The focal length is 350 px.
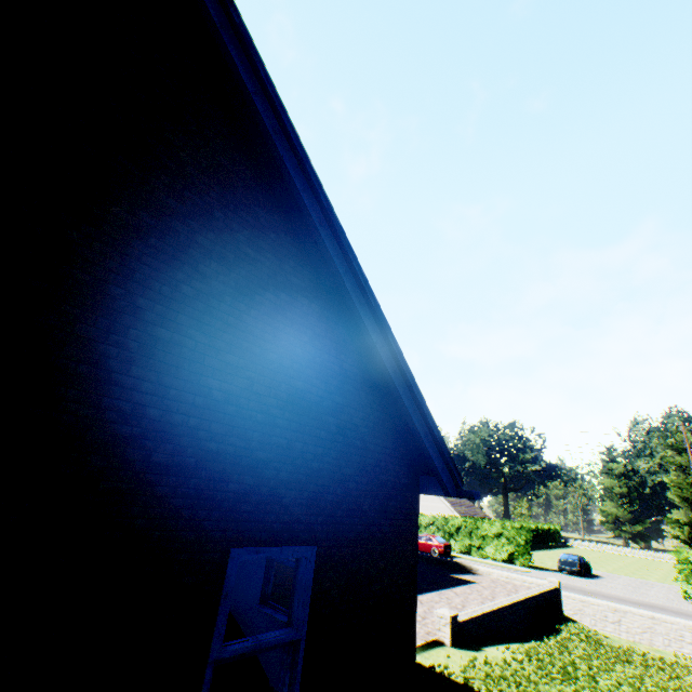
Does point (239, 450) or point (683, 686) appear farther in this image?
point (683, 686)

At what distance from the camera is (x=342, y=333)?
4.71m

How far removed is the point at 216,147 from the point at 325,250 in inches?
62.6

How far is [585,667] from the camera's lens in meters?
8.32

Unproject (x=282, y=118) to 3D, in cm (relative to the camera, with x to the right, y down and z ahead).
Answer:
(-68, -246, 373)

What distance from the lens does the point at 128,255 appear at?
9.46 feet

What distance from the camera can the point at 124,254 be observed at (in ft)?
9.40

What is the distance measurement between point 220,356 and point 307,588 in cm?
253

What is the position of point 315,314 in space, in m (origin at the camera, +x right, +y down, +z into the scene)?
(-0.39, -0.41, 4.40)

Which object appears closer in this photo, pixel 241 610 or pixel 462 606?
pixel 241 610

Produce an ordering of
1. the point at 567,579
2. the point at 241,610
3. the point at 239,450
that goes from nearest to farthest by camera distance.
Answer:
the point at 239,450, the point at 241,610, the point at 567,579

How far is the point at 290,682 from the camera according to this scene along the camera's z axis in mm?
3264

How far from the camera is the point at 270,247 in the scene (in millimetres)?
4062

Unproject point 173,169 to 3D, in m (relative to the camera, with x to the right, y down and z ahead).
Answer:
(-1.66, -1.70, 3.33)

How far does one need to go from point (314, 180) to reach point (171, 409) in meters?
2.85

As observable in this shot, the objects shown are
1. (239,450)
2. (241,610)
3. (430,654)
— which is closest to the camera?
(239,450)

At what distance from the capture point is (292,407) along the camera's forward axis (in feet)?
12.6

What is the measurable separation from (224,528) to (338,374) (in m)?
2.15

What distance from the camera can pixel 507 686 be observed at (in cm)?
673

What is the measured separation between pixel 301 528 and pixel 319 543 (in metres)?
0.33

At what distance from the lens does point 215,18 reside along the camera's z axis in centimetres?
340

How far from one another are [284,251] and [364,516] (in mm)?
3451

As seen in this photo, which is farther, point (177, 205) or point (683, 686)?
point (683, 686)
